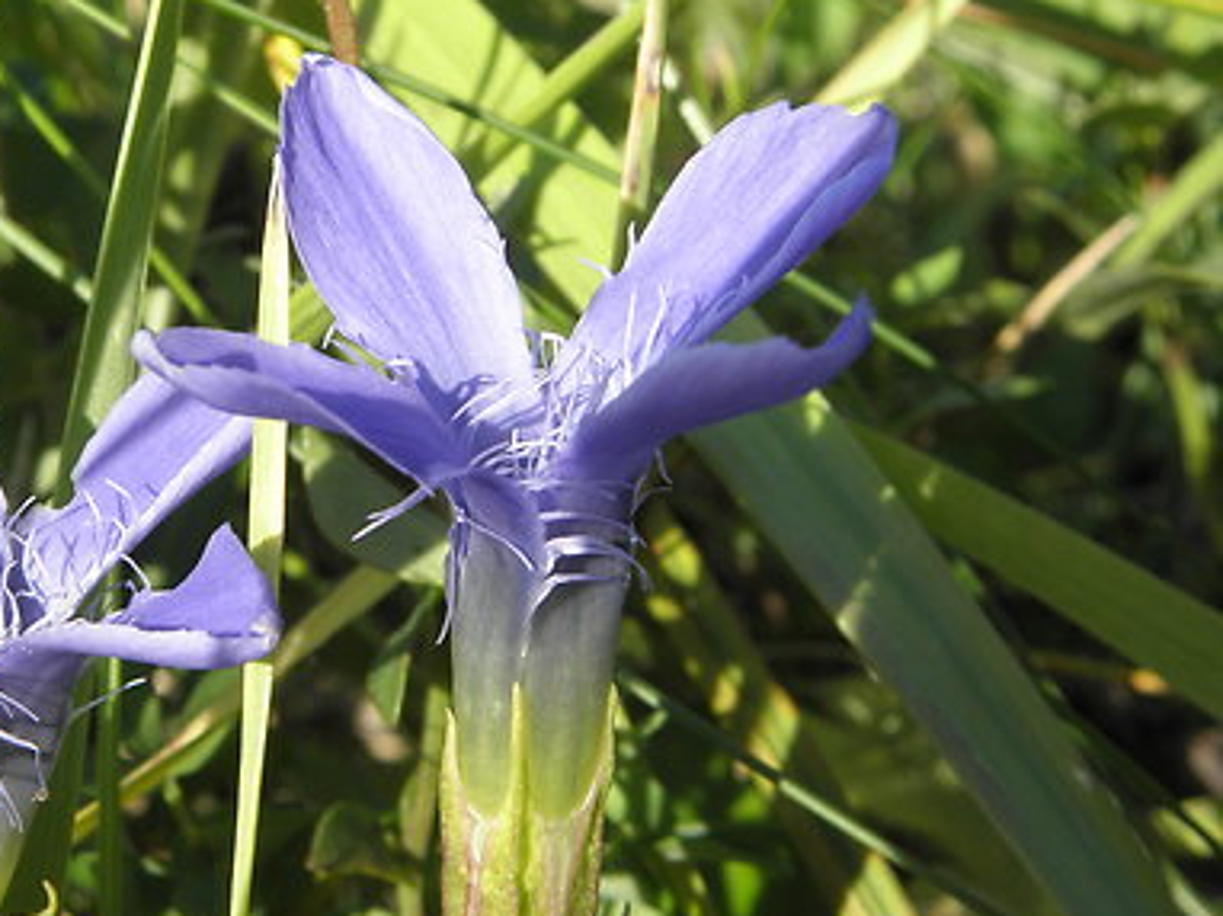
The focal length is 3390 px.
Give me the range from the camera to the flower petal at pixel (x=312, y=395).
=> About 15.8 cm from the camera.
